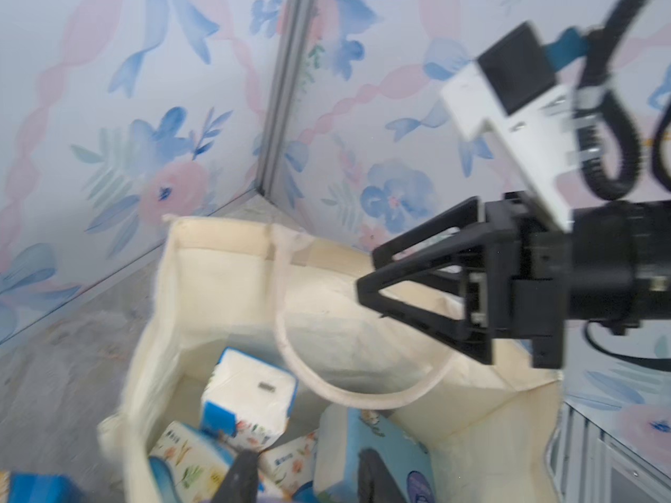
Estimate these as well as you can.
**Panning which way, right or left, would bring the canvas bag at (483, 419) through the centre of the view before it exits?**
right

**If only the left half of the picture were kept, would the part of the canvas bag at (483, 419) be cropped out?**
yes

